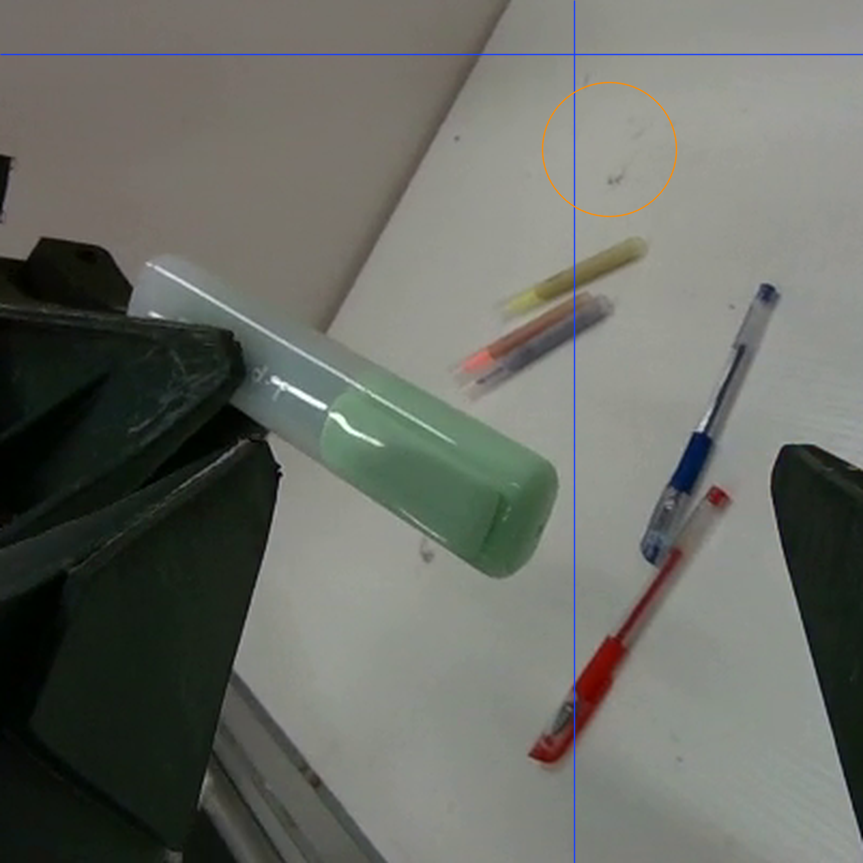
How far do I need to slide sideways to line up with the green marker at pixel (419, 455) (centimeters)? Left by 1.7 centimetres.
